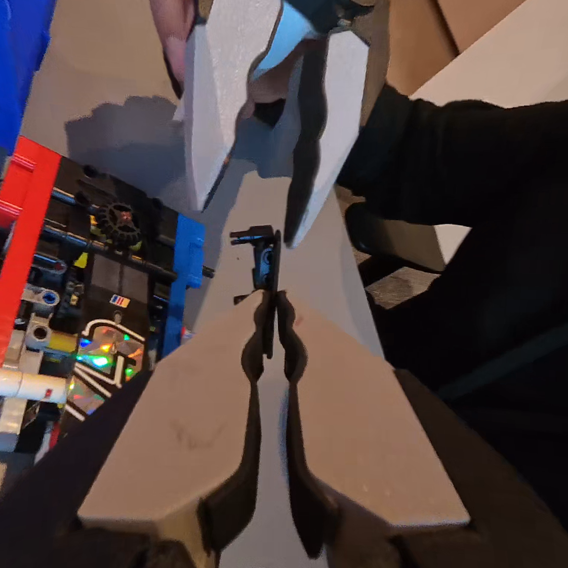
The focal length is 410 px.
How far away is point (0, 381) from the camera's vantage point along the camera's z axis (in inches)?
4.54

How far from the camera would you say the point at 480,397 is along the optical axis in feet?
1.201

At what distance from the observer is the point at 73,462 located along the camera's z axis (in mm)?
69

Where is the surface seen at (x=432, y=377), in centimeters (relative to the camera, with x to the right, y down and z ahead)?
(14.9, 9.9, 40.4)

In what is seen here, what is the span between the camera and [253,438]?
7.6cm

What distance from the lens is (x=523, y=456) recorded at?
327 millimetres

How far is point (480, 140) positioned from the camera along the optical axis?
401mm

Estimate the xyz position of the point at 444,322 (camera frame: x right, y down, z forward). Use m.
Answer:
(0.160, 0.043, 0.408)

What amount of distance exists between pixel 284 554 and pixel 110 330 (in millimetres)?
173

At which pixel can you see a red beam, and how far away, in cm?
(16, 256), 15.1 cm

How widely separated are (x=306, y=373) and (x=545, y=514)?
50 mm

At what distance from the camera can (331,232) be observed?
1.354 feet

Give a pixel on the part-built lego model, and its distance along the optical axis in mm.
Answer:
[100, 288], 148 mm

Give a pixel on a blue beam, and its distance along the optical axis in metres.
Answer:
(185,267), 0.203 metres

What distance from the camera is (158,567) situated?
0.053 metres
